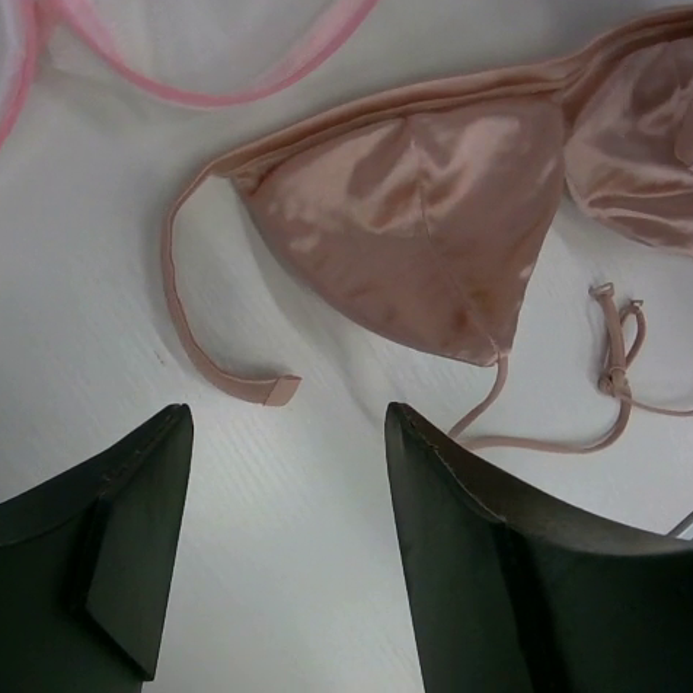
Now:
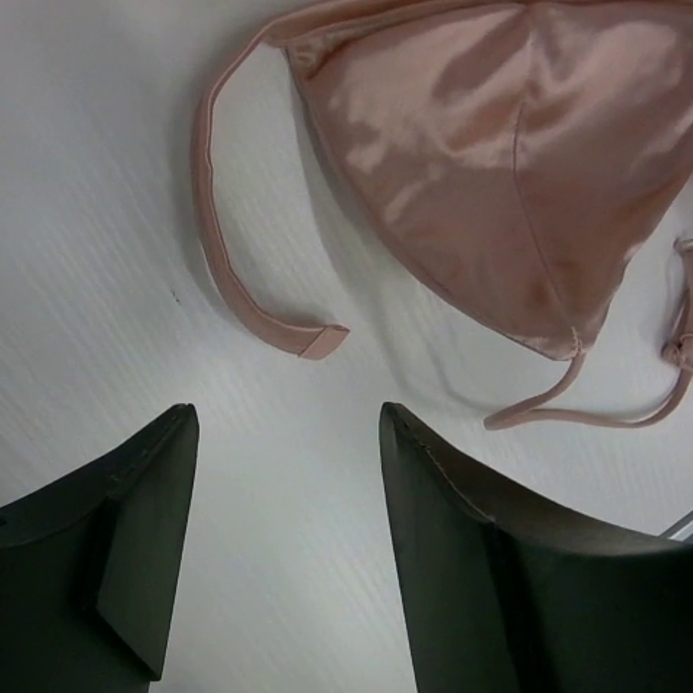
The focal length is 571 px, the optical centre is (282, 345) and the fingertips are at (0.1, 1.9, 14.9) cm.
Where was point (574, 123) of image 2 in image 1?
[463, 193]
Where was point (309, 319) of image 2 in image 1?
[267, 373]
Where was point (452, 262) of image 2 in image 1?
[387, 309]
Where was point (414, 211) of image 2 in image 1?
[350, 277]
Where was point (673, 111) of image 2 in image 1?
[533, 172]
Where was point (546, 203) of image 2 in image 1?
[457, 254]
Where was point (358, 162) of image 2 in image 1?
[299, 248]
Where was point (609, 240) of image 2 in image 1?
[507, 269]
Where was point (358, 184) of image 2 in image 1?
[301, 264]
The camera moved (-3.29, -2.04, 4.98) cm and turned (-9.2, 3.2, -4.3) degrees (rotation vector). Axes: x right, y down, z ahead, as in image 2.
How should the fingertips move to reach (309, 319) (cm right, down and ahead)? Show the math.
Same point in image 1: (267, 373)
Lens distortion: small
Corrected for the turn = (267, 373) rotated by (9.2, -3.2, 4.3) degrees = (236, 279)
Parallax in x = 236 - 309 = -73 px
Pixels from centre = 236 - 282 = -46 px
Depth = (focal length · move right - pixels from centre · move ahead) / parallax = (571 · (-3.29) - (-46) · 4.98) / (-73) = (-1878.59 - (-229.08)) / (-73) = -1649.51 / (-73) = 22.6 cm
Right of the camera = (x - centre x) · depth / focal length = (309 - 282) · 22.6 / 571 = 1.1 cm
Down from the camera = (y - centre y) · depth / focal length = (319 - 345) · 22.6 / 571 = -1.0 cm
From the fingertips = (right, down, depth) - fingertips = (1.1, -1.0, 22.6) - (0.1, 1.9, 14.9) = (1.0, -2.9, 7.7) cm
If I closed now, would that point be between the fingertips? no
